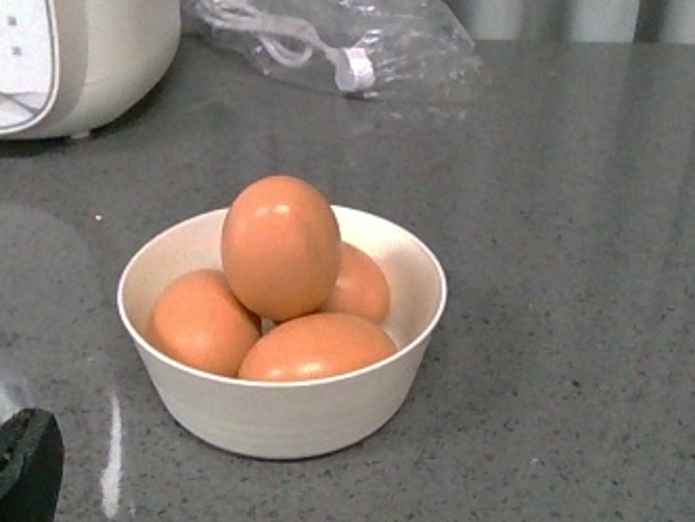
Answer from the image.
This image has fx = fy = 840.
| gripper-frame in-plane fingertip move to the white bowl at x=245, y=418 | Left by 3.1cm, down by 11.4cm. |
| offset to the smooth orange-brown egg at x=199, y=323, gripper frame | Left by 5.0cm, down by 10.3cm, forward by 16.7cm. |
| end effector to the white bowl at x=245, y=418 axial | 13.1cm. |
